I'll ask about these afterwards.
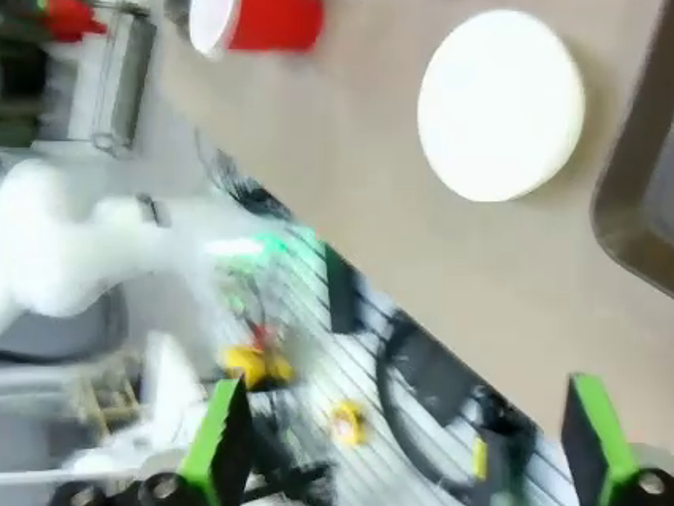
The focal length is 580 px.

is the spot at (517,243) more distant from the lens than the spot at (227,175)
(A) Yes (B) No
(B)
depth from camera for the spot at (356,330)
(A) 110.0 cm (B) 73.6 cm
(B)
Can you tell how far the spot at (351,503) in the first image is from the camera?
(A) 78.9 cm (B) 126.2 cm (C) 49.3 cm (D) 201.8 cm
(A)
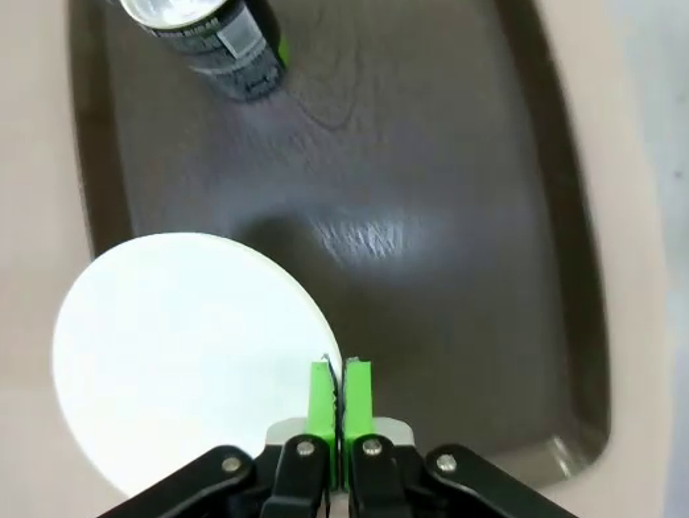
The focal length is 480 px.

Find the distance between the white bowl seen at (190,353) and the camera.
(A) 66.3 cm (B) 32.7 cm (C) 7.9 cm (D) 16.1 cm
(D)
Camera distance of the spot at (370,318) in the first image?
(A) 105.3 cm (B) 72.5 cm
(B)
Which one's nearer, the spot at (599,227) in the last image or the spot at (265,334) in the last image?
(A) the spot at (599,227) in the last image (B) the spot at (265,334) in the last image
(B)
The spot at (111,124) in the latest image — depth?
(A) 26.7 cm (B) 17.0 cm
(A)
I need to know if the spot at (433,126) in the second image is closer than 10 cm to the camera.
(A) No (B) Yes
(A)
